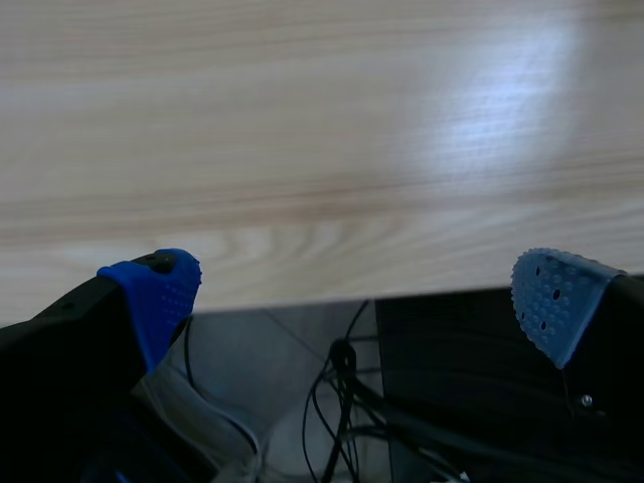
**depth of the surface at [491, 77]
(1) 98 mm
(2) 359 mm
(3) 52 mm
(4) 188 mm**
(4)

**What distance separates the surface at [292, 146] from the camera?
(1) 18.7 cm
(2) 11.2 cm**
(1)

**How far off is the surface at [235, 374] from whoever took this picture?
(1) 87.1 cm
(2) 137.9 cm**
(1)

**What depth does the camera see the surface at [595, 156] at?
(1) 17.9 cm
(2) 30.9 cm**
(1)

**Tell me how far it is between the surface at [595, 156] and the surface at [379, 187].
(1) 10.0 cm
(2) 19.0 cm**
(1)

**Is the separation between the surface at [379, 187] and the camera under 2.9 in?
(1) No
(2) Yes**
(1)

